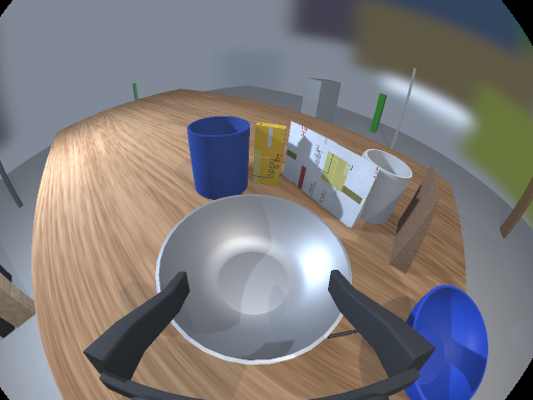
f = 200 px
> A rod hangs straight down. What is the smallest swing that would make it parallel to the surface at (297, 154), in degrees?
0°
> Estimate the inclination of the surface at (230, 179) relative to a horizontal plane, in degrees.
90°
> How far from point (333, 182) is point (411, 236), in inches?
4.9 in
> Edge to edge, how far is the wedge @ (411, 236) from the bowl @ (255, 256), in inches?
3.5 in
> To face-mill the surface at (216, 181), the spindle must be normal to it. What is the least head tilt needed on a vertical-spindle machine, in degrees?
90°
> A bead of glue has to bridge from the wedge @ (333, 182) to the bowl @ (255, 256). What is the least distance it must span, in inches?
2.7 in
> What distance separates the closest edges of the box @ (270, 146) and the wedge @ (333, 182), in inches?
0.8 in
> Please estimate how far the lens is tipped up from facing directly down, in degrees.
50°
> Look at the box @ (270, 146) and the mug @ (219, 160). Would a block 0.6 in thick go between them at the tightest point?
No
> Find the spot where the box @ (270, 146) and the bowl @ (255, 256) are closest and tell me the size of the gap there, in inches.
3.2 in
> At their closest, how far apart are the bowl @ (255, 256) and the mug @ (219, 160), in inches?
1.9 in
